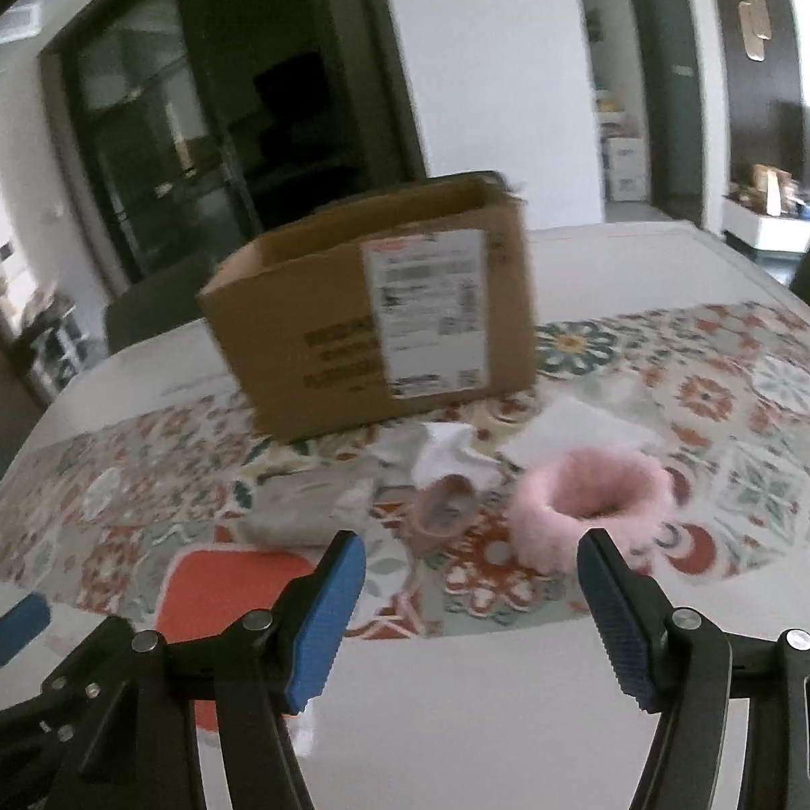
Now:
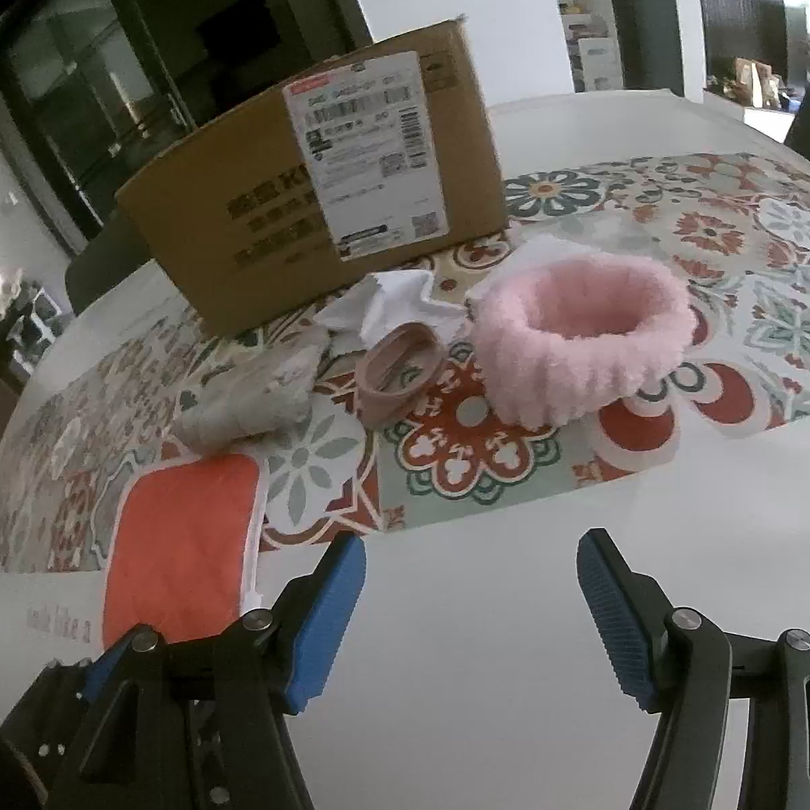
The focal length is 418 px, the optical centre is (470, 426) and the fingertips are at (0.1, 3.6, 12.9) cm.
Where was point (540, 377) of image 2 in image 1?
[555, 548]
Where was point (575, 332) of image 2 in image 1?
[583, 504]
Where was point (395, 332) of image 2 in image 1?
[441, 481]
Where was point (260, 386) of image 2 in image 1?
[327, 510]
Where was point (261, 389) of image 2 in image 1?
[327, 513]
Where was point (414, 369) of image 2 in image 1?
[453, 510]
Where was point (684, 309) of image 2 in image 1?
[668, 495]
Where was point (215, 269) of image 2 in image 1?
[282, 383]
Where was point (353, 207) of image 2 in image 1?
[410, 356]
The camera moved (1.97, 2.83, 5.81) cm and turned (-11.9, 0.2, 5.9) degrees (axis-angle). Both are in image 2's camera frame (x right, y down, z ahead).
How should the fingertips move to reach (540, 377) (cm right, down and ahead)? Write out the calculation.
Same point in image 1: (555, 548)
Lens distortion: too large to triangulate
Depth ≈ 13.6 cm
Right of the camera = (x − centre x) × depth ÷ focal length = (540 − 470) × 13.6 ÷ 418 = 2.3 cm
Down from the camera = (y − centre y) × depth ÷ focal length = (377 − 426) × 13.6 ÷ 418 = -1.6 cm
Offset = (right, down, depth) − fingertips = (2.3, -1.6, 13.6) − (0.1, 3.6, 12.9) = (2.2, -5.2, 0.7) cm
Between the fingers? no
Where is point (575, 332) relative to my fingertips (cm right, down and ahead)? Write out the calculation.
Same point in image 1: (583, 504)
Lens distortion: too large to triangulate
Depth ≈ 16.8 cm
Right of the camera ≈ 4.4 cm
Down from the camera ≈ -3.9 cm
Offset = (right, down, depth) − fingertips = (4.4, -3.9, 16.8) − (0.1, 3.6, 12.9) = (4.3, -7.5, 3.9) cm
Between the fingers? no
